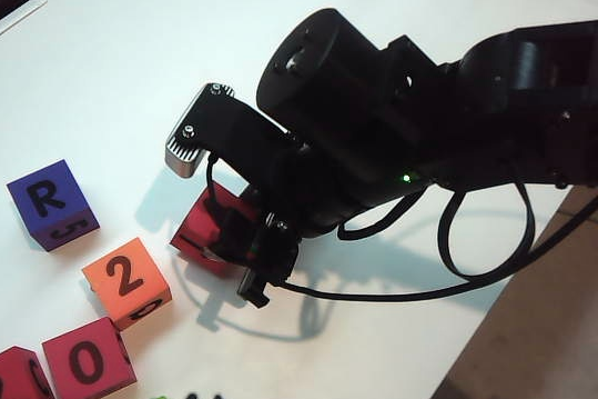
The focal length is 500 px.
- Width of the orange block at (125,278) please.
- 5.0 centimetres
- Estimate, in the real 3D scene, the distance from the red cube at (89,360) to the orange block at (125,278).
- 6.6 centimetres
- Looking at this photo, what's the depth of the red cube at (89,360)?
- 37.5 centimetres
